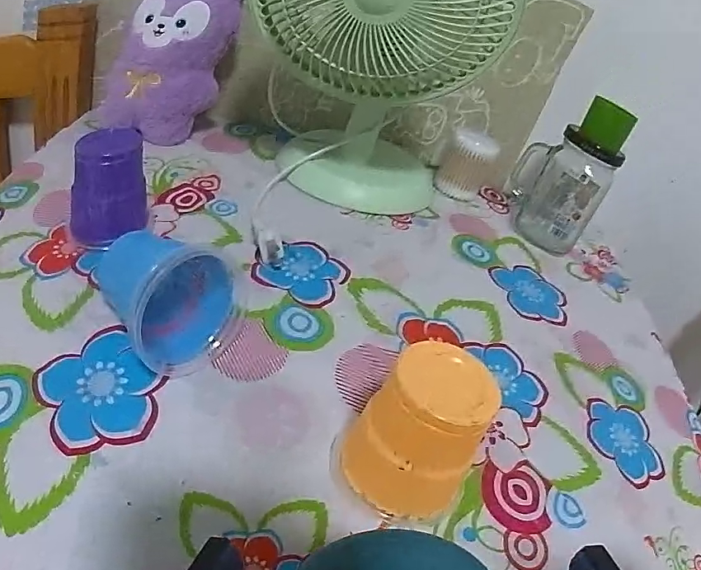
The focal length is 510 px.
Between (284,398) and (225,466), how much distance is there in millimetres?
60

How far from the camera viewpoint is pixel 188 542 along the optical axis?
0.691 ft

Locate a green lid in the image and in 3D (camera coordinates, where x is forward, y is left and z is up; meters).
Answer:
(608, 124), at (0.470, -0.260, 0.183)

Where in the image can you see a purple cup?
[106,185]

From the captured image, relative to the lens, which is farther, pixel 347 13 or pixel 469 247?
pixel 469 247

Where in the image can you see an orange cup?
[421, 432]

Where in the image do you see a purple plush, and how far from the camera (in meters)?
(174,48), 0.476 meters

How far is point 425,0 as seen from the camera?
13.54 inches

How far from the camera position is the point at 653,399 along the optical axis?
396 millimetres

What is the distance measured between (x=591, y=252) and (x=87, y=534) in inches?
24.17

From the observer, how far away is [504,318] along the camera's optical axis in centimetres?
42.0

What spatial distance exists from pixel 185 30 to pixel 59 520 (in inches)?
18.57

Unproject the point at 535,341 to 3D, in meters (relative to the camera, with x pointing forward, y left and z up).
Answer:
(0.407, -0.156, -0.044)

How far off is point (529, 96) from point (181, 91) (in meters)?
0.407

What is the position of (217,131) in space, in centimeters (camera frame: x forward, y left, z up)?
(58.1, 16.0, 19.0)

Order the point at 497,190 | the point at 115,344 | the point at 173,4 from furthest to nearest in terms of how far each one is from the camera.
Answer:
1. the point at 497,190
2. the point at 173,4
3. the point at 115,344

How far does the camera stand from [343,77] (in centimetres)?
40.9

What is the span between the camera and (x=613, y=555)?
0.254 m

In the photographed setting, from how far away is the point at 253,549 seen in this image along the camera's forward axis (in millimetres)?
216

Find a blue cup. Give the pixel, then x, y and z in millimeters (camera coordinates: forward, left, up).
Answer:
(170, 303), at (319, 118, -8)

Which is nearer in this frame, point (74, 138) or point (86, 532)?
point (86, 532)

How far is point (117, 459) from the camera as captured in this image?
9.28 inches

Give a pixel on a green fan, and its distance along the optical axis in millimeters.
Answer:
(383, 25), 358 millimeters
